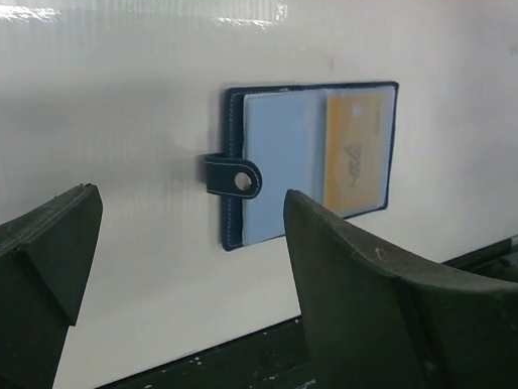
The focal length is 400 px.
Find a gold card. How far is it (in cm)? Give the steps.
Pixel: (358, 129)
Edges: (355, 211), (359, 93)
Span in pixels = √((359 − 355)² + (211 − 93)²) = 118 px
True span ≈ 8.8 cm
Distance = focal length × true span ÷ span in pixels = 400 × 8.8 ÷ 118 = 29.8 cm
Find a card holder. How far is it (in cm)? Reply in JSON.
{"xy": [313, 139], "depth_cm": 26.4}
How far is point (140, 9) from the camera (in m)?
0.204
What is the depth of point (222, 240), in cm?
25.2
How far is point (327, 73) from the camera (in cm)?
27.0
